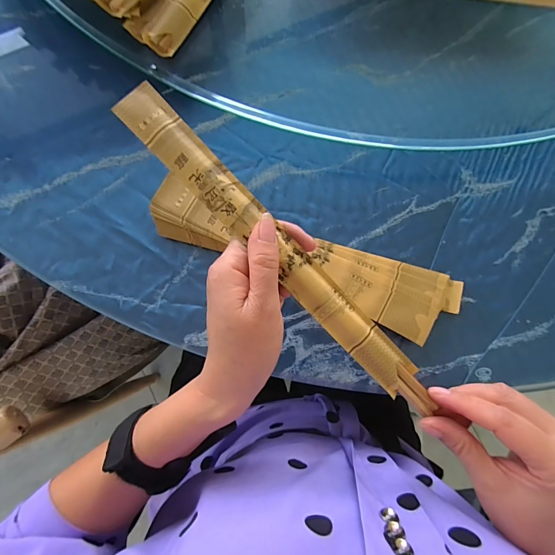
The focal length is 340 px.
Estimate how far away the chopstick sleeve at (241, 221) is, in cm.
22.6
